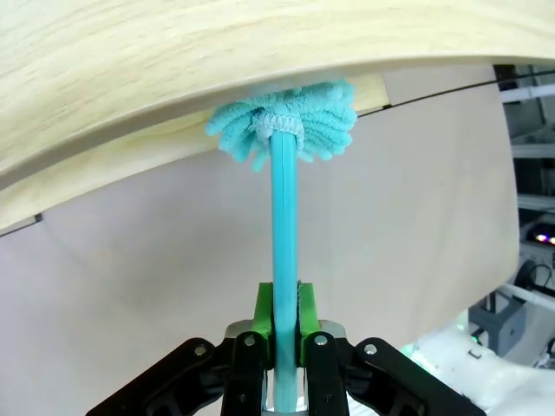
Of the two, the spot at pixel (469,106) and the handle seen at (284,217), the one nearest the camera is the handle seen at (284,217).
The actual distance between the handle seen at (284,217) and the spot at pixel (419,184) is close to 41.4 centimetres.
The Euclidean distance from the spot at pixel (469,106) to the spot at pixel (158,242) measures 55.7 centimetres.
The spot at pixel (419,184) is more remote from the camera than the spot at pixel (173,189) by 9.2 centimetres.
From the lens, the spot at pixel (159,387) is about 8.2 centimetres away.
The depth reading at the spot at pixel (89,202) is 34.4 centimetres.
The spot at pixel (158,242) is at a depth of 37.4 centimetres.
